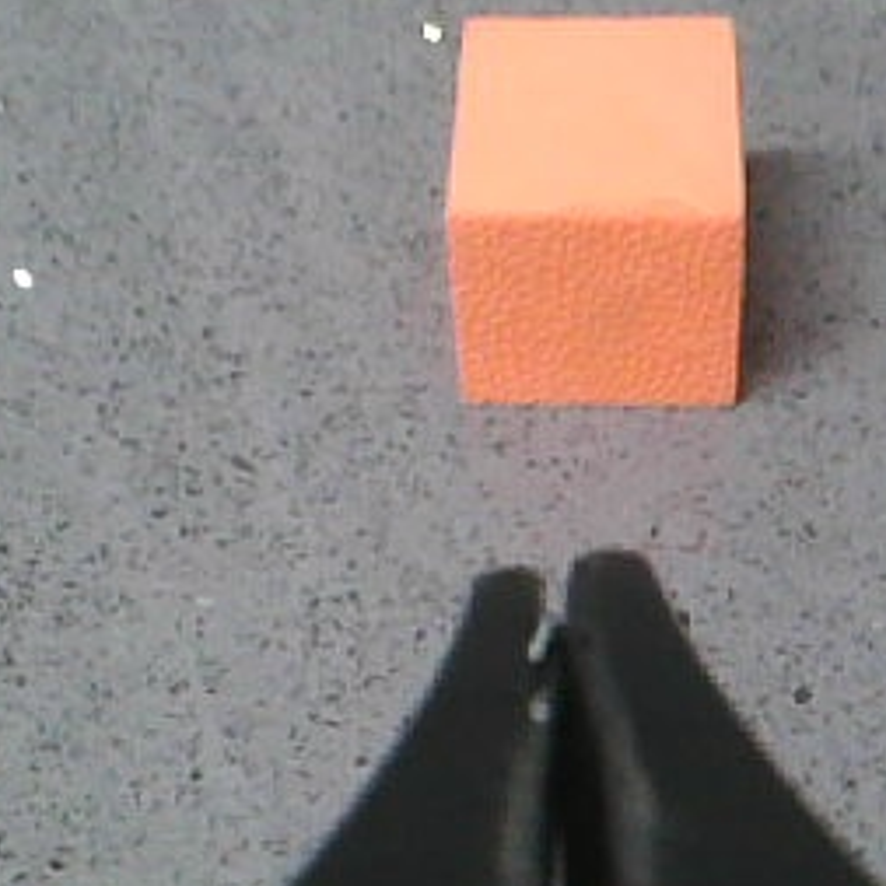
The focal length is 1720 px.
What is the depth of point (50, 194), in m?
0.427
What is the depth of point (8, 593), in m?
0.347
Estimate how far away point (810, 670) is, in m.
0.330
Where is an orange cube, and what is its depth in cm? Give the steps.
Location: (593, 148)
Endpoints: (597, 19), (597, 404)
Apparent size = 404 − 19 = 385 px
True size ≈ 8.3 cm
Depth = focal length × true size ÷ apparent size = 1720 × 8.3 ÷ 385 = 37.1 cm
